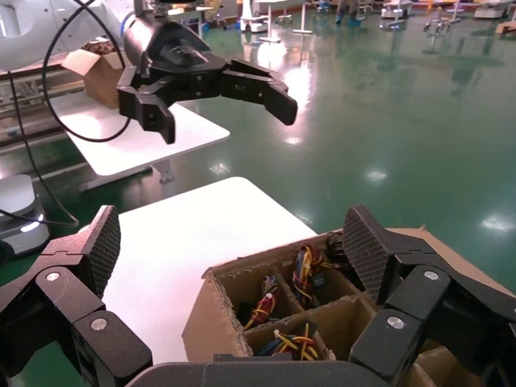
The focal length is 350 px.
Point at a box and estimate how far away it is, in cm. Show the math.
Pixel: (98, 68)
Endpoints: (89, 96), (93, 52)
Size in pixels = √((93 - 89)² + (96 - 52)²) = 44 px
Physical size ≈ 25.9 cm
Depth = focal length · physical size / size in pixels = 350 · 25.9 / 44 = 206.0 cm
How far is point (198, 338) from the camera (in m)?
0.502
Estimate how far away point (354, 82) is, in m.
3.955
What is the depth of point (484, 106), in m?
3.201
